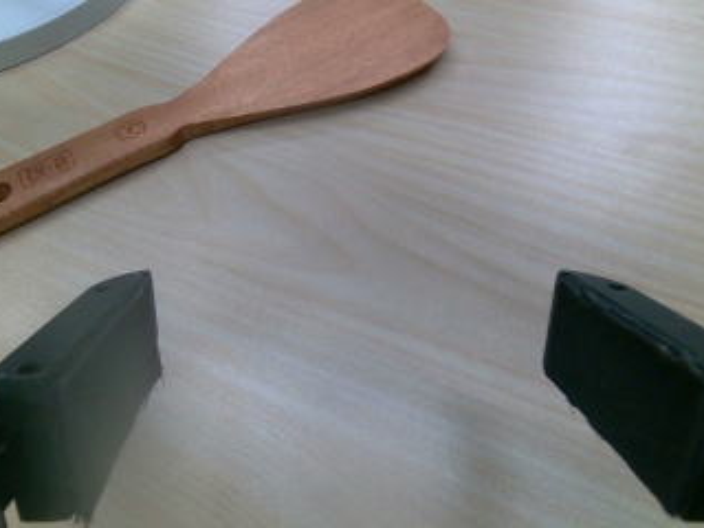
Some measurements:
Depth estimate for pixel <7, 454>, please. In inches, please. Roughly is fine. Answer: 2 inches
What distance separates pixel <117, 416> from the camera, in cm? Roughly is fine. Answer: 8 centimetres
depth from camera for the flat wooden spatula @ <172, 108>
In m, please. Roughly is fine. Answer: 0.18 metres
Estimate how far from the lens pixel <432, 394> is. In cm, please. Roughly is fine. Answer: 13 centimetres
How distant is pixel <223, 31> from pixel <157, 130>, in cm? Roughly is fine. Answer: 8 centimetres
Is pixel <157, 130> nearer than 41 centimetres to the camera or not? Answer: yes
